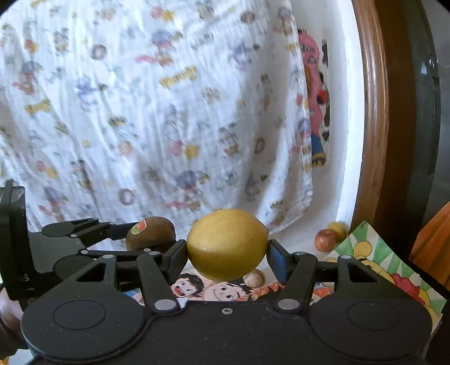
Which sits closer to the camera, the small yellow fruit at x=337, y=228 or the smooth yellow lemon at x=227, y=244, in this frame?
Looks like the smooth yellow lemon.
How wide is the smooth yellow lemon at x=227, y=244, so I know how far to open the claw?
About 5.2 centimeters.
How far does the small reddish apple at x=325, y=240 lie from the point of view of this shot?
It's roughly 54.1 centimeters from the lens.
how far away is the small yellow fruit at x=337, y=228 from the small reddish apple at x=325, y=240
About 7.1 centimeters.
